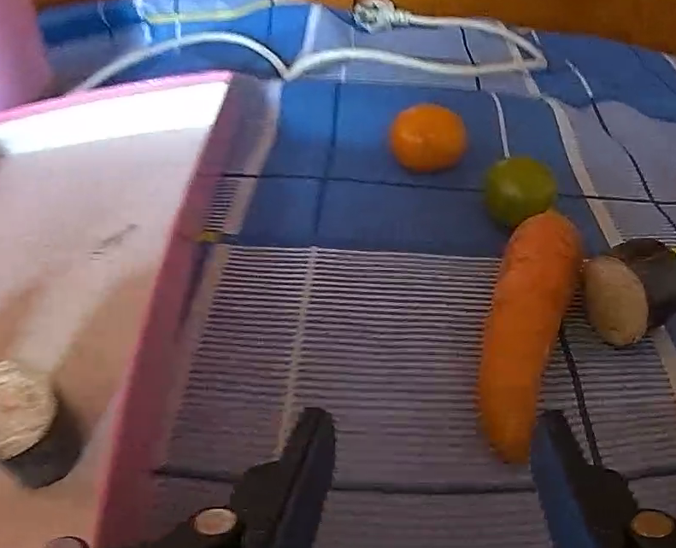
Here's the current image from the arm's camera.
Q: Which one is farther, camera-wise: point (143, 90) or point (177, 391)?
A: Point (143, 90).
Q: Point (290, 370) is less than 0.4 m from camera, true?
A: Yep.
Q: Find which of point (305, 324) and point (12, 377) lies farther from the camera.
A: Point (305, 324).
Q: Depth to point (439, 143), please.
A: 0.25 m.
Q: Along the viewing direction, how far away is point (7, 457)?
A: 0.12 m.
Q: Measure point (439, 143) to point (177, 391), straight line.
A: 0.17 m.
